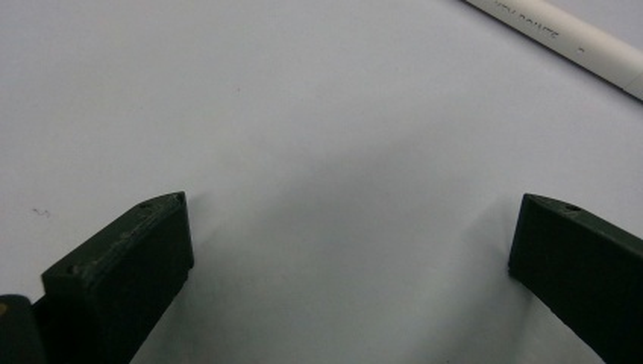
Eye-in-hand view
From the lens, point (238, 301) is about 9.6cm away.
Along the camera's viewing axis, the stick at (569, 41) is 12.6cm out.
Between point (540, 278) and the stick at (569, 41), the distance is 10.2cm.
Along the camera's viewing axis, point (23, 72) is 13.4cm out.
